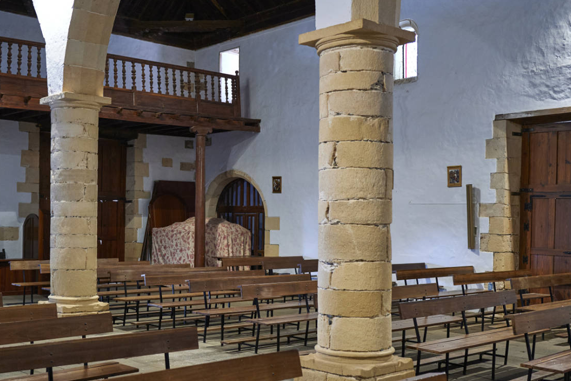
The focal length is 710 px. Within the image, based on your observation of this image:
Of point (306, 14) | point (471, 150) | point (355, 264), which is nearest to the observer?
point (355, 264)

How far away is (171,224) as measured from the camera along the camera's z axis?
52.6ft

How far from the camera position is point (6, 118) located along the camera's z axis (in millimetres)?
13710

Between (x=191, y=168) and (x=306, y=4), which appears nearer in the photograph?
(x=306, y=4)

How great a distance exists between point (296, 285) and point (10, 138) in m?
8.61

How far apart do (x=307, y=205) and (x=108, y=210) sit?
15.3 feet

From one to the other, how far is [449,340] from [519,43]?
21.6ft

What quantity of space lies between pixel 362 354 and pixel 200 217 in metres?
9.37

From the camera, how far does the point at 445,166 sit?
39.3 ft

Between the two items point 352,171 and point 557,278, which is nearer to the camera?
point 352,171

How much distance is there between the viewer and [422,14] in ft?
41.0

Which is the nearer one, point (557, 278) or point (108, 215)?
point (557, 278)

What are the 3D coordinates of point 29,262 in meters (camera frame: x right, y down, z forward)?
(-4.17, 1.17, 11.23)

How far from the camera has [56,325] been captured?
4516 mm

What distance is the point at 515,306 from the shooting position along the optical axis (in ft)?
28.2

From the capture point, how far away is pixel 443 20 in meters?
12.2

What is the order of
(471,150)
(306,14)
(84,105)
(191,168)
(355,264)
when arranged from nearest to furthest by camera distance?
(355,264) → (84,105) → (471,150) → (306,14) → (191,168)

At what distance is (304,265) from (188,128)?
4.59m

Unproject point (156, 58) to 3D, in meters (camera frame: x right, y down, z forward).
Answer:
(-3.00, -3.03, 16.40)

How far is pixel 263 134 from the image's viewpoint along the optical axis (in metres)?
15.2

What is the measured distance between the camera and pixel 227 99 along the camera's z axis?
15319 mm

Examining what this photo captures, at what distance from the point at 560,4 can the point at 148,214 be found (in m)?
9.49

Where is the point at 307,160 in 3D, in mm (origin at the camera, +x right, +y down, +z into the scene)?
(432, -582, 14157)
